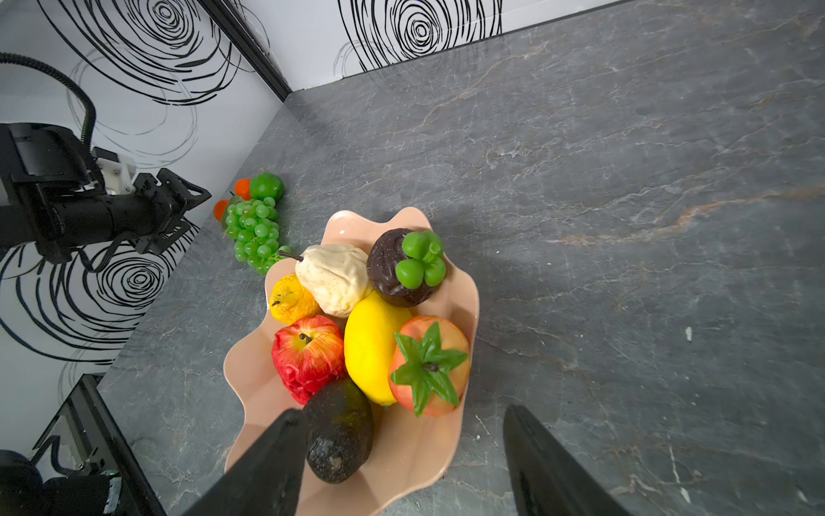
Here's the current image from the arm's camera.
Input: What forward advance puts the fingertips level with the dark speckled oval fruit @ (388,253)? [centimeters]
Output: 13.7 cm
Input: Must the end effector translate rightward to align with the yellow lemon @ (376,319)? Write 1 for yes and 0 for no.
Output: 0
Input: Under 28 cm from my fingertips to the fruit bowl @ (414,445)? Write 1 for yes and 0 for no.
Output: 1
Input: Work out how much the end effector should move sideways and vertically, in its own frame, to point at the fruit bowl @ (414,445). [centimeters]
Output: right by 1.0 cm; down by 11.8 cm
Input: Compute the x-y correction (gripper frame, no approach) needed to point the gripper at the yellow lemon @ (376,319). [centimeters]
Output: left by 1.9 cm; down by 5.9 cm
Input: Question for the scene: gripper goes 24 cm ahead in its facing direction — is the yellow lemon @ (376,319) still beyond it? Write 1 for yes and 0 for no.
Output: 0
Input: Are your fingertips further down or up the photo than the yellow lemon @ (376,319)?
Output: down
